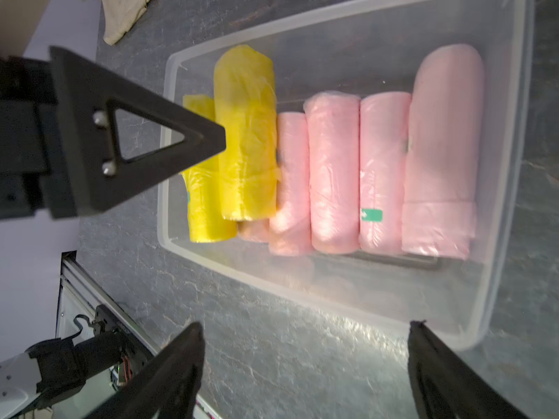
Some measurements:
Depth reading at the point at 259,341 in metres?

about 0.32 metres

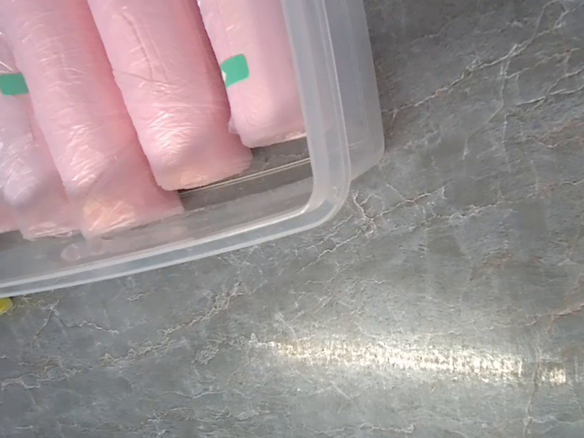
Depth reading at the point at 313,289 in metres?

about 0.27 metres

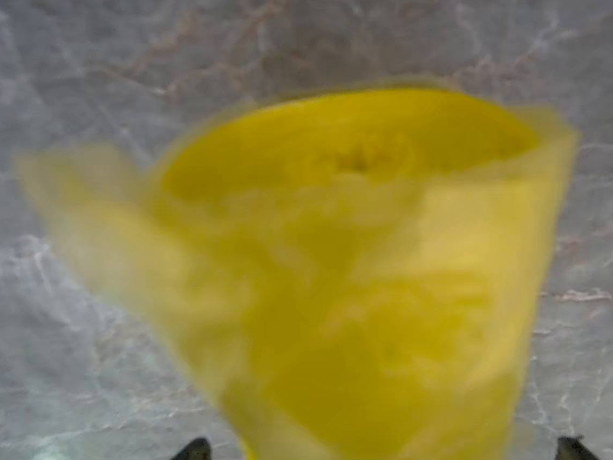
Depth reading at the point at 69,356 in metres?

about 0.11 metres

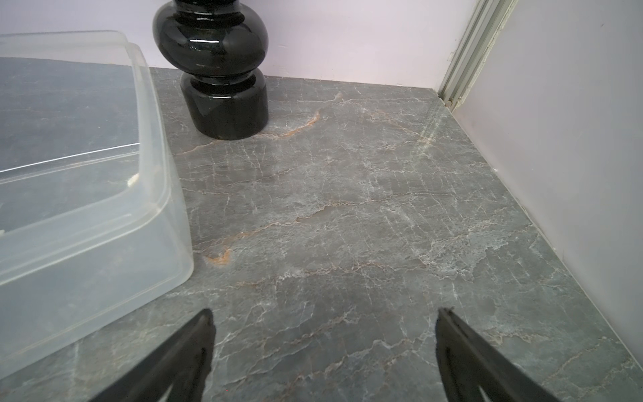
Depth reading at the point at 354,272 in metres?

about 0.18 metres

